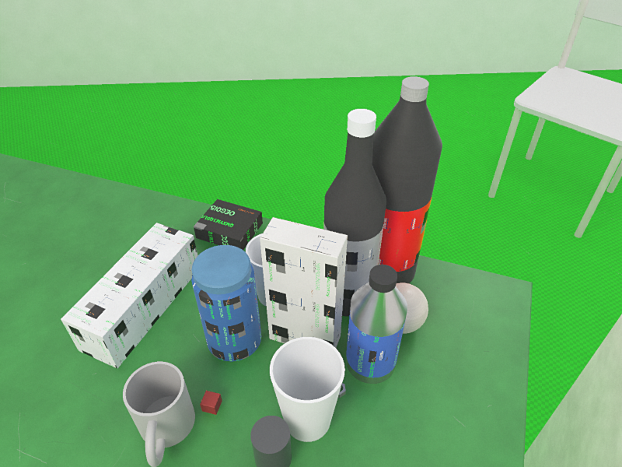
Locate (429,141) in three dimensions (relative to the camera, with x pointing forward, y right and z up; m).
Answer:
(0.595, 0.140, 0.109)

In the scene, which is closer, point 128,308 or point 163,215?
point 128,308

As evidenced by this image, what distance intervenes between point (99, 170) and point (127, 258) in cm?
183.4

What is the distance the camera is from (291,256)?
56.1 cm

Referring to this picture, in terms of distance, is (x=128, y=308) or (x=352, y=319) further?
(x=128, y=308)

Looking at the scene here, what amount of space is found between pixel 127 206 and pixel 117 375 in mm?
343

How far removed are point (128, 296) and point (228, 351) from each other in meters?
0.149

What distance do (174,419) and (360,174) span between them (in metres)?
0.341

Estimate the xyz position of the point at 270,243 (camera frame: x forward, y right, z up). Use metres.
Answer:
(0.559, -0.045, -0.011)

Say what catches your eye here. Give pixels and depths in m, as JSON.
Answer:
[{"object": "box", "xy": [303, 281], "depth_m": 0.584}, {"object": "bottle", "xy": [406, 176], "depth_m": 0.610}, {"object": "cylinder", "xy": [271, 442], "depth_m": 0.526}, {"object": "mug", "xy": [155, 397], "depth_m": 0.617}]

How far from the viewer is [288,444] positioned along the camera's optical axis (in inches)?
21.01

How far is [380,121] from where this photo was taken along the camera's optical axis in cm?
267.3

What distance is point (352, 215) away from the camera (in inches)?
23.24

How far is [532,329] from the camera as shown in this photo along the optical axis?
1.708 meters

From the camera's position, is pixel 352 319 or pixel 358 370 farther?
pixel 358 370

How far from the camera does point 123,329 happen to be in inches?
25.40

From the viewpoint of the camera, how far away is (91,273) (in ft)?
2.557

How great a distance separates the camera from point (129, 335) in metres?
0.661
